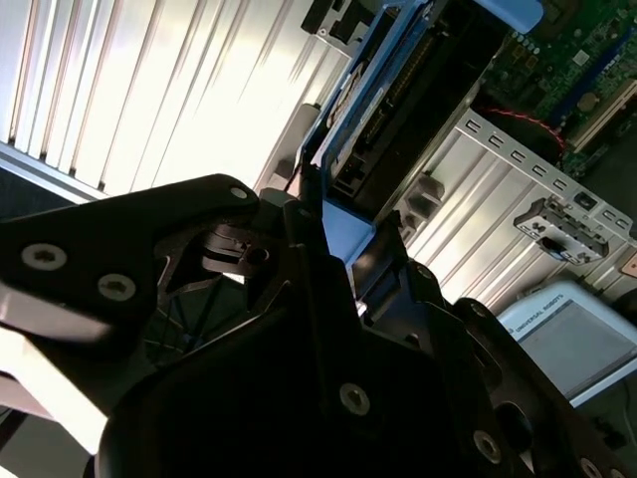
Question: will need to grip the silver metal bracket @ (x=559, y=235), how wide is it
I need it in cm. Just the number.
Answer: 4.1

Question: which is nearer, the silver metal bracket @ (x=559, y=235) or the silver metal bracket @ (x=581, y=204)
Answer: silver metal bracket @ (x=581, y=204)

